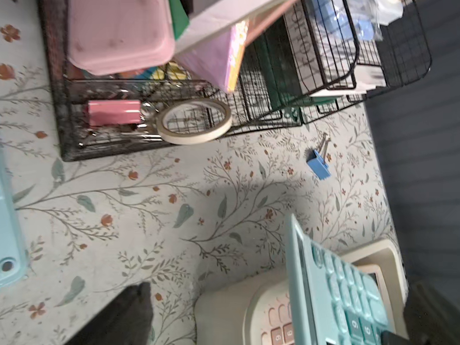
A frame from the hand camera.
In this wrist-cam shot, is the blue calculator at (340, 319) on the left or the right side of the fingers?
right

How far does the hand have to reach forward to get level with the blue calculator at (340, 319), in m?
0.069 m

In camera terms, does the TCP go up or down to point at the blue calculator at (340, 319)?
down

